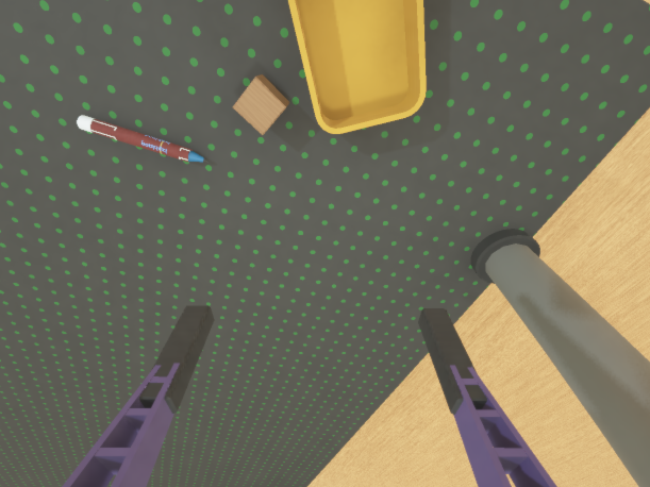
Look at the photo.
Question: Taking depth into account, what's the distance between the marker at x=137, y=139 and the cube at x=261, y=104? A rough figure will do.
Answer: 0.15 metres

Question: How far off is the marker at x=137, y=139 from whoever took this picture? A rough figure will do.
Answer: 0.31 metres

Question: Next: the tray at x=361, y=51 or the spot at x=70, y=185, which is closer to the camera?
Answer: the tray at x=361, y=51

